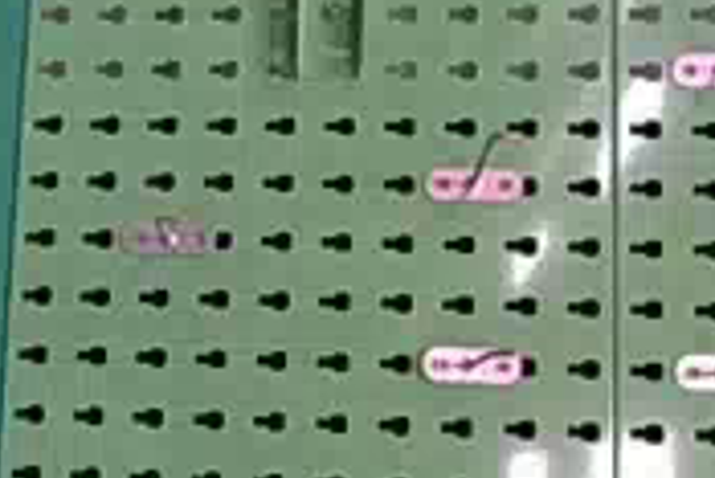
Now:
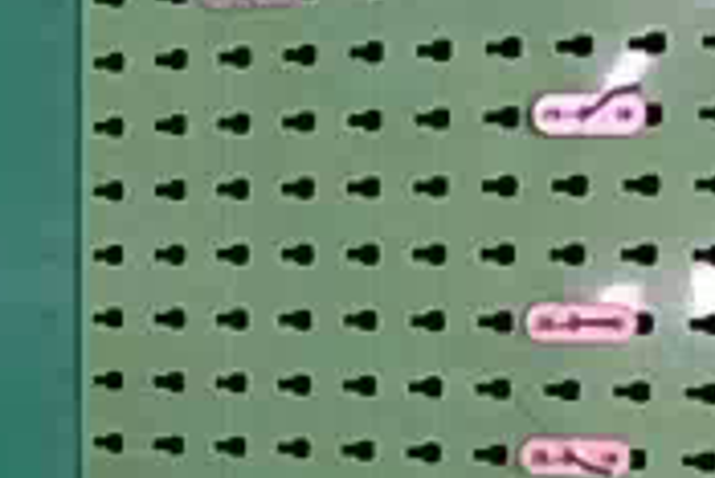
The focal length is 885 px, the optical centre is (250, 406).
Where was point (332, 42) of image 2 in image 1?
[243, 289]
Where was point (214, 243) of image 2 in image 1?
[127, 467]
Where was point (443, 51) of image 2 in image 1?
[342, 302]
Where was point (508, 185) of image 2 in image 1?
[401, 425]
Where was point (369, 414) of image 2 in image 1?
out of view
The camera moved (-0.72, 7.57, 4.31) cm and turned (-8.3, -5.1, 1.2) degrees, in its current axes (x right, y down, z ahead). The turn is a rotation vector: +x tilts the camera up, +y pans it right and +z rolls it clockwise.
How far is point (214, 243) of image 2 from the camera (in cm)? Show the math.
Same point in image 1: (127, 467)
Lens distortion: small
With the camera's turn undone = (127, 467) rotated by (8.3, 5.1, -1.2) degrees = (207, 340)
Parallax in y = 340 - 243 = 97 px
Pixels from centre = 340 - 406 = -66 px
Depth = (focal length * move down - pixels from centre * move ahead) / parallax = (885 * 7.57 - (-66) * 4.31) / 97 = (6699.45 - (-284.46)) / 97 = 6983.91 / 97 = 72.0 cm
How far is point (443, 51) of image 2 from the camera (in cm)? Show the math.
Same point in image 1: (342, 302)
Lens distortion: small
With the camera's turn undone = (342, 302) rotated by (8.3, 5.1, -1.2) degrees = (423, 164)
Parallax in y = 164 - 51 = 113 px
Pixels from centre = 164 - 406 = -242 px
Depth = (focal length * move down - pixels from centre * move ahead) / parallax = (885 * 7.57 - (-242) * 4.31) / 113 = (6699.45 - (-1043.02)) / 113 = 7742.47 / 113 = 68.5 cm
